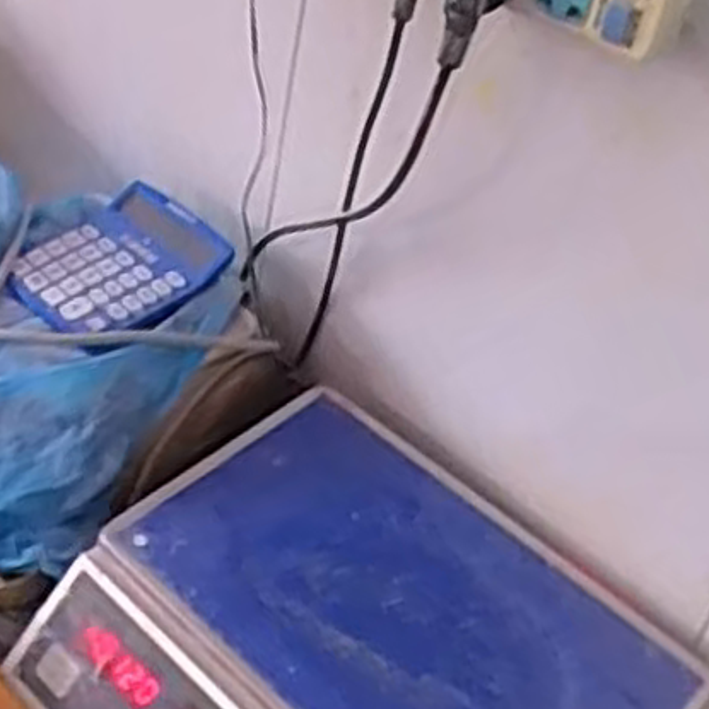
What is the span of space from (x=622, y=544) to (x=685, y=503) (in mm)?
58

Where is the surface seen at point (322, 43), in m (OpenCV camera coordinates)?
(-0.022, -0.223, 0.843)

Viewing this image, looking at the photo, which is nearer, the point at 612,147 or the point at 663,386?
the point at 612,147

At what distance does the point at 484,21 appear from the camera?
68.6 cm

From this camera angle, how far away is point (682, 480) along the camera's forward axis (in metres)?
0.804

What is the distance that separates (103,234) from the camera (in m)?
0.914

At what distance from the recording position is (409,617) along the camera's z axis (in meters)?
0.780

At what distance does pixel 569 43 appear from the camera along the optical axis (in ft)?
2.226

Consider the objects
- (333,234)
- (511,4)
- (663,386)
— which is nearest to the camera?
(511,4)

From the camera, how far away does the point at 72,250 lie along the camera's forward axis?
899 mm

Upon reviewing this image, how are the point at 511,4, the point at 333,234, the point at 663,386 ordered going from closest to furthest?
the point at 511,4
the point at 663,386
the point at 333,234

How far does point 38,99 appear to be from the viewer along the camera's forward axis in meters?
1.295

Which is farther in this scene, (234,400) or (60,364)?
(234,400)

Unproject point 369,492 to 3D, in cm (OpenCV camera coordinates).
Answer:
(0.8, 9.4, 85.6)

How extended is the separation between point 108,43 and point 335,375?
63.0cm

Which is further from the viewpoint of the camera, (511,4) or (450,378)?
(450,378)

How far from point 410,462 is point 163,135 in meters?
0.688

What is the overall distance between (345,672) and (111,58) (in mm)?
878

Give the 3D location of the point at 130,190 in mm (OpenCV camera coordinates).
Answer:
(-180, -131, 943)

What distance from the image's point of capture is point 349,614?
2.548ft

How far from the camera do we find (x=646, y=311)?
2.546ft

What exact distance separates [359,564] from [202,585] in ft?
0.344

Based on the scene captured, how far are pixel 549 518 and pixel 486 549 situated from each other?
0.193ft
